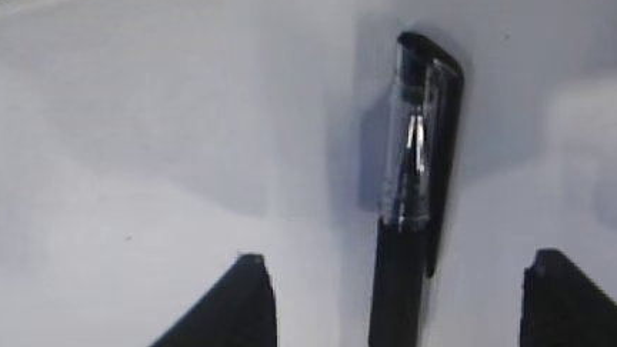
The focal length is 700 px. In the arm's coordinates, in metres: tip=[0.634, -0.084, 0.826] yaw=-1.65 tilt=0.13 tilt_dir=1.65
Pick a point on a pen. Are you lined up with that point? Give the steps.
Pen: at (412, 197)
Going straight down, the gripper lands at: (403, 214)
Error right in the image: about 0.001 m
Error up in the image: about 0.003 m
Image right, in the arm's axes = (cos(yaw), sin(yaw)) = (cos(-1.65), sin(-1.65)) = (-0.079, -0.997)
Image up, in the arm's axes = (-sin(yaw), cos(yaw)) = (0.997, -0.079)
Move = error right * image right + error up * image up = 0.001 * (-0.079, -0.997) + 0.003 * (0.997, -0.079) = (0.003, -0.001) m
Target = tip + move = (0.634, -0.084) + (0.003, -0.001) = (0.637, -0.085) m
Distance to move = sqrt(0.003^2 + (-0.001)^2) = 0.003 m
Lined up (within 0.02 m)? 0.003 < 0.02, so yes
